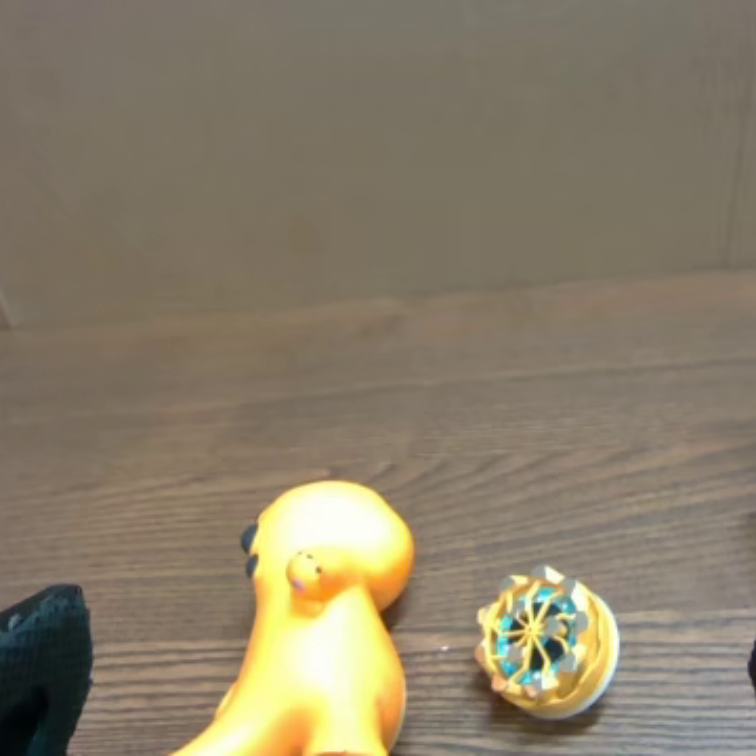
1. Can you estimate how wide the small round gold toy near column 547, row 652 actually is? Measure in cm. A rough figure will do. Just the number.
5
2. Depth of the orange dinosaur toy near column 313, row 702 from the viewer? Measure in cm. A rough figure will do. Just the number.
20
